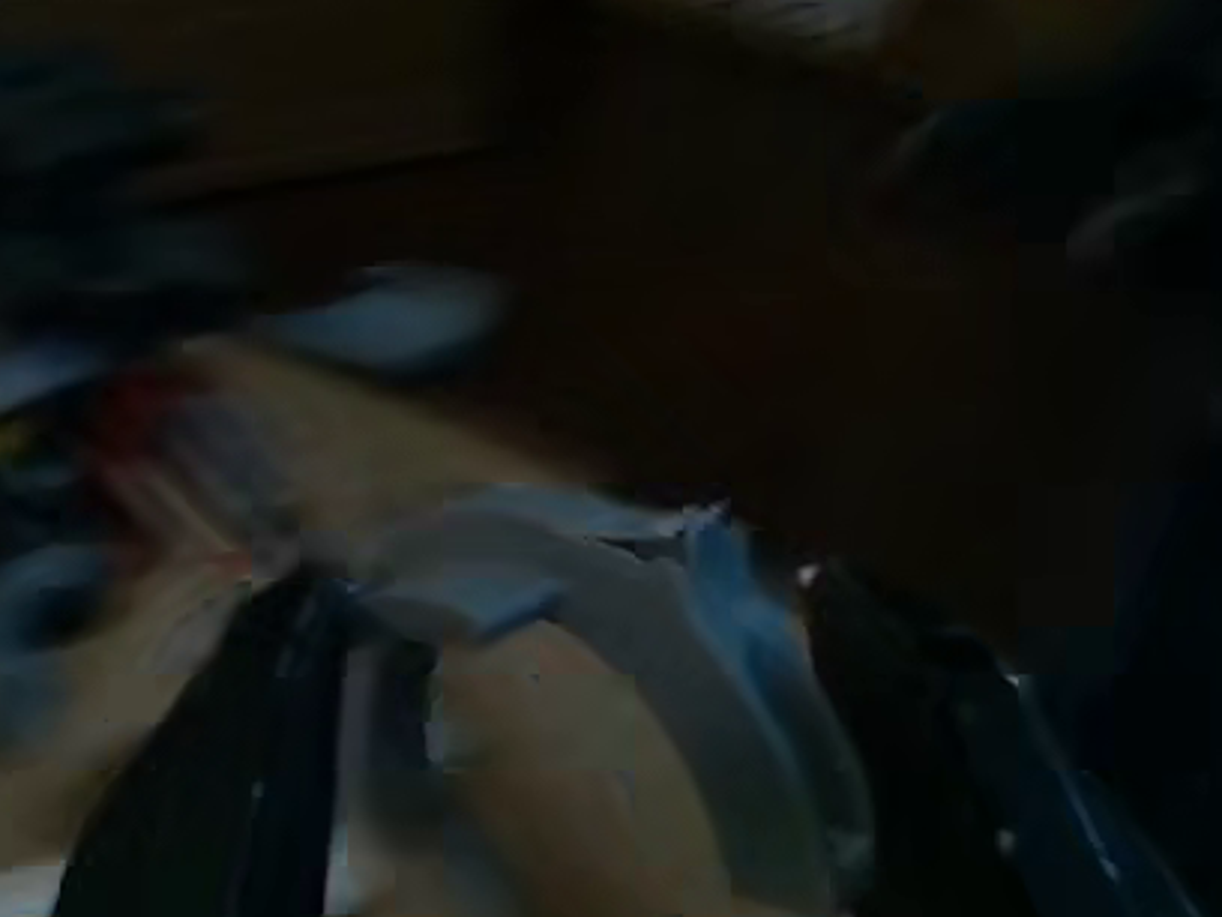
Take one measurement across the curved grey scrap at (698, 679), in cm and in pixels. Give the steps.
Actual span ≈ 4.0 cm
Edge pixels: (460, 500), (869, 808)
Span in pixels = sqrt((869 - 460)^2 + (808 - 500)^2) = 512 px
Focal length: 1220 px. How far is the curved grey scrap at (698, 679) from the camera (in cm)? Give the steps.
Depth = focal length * actual span / span in pixels = 1220 * 4.0 / 512 = 9.5 cm
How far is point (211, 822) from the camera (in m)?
0.074
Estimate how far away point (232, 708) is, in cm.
8.3
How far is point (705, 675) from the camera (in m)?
0.089
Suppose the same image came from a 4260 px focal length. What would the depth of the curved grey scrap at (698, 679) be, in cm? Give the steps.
Depth = focal length * actual span / span in pixels = 4260 * 4.0 / 512 = 33.3 cm
